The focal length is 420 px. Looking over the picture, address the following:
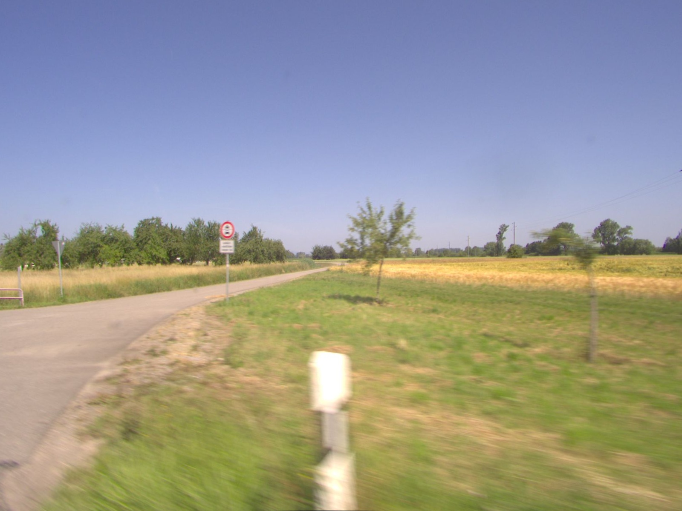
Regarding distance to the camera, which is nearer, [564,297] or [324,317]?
[324,317]

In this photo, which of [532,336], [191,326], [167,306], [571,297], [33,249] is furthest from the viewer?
[33,249]

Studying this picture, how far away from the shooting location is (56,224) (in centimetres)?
5937

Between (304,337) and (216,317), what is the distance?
13.4 ft

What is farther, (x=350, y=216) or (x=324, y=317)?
(x=350, y=216)

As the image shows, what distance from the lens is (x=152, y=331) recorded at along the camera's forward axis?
9.36m

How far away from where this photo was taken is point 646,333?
1304cm

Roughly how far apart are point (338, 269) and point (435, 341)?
125 ft

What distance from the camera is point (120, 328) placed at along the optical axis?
9855 millimetres

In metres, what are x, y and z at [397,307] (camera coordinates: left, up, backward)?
(-2.47, -2.21, -18.59)

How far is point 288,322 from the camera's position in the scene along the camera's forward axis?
11056 millimetres

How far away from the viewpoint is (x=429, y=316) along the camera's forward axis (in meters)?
15.8

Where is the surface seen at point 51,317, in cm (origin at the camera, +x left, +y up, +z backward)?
(881, -181, -1237)

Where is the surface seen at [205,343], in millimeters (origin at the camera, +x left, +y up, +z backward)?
(2670, -1680, -8135)

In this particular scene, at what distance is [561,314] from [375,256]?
24.3ft

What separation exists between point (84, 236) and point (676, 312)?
79.1m

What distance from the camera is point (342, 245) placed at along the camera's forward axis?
17.9m

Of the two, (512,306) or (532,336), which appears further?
(512,306)

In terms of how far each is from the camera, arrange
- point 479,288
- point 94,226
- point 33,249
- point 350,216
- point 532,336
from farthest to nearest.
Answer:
point 94,226
point 33,249
point 479,288
point 350,216
point 532,336

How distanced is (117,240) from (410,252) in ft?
218

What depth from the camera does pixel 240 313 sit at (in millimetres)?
12189

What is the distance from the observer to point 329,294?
2121 centimetres

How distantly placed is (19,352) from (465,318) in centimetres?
1383
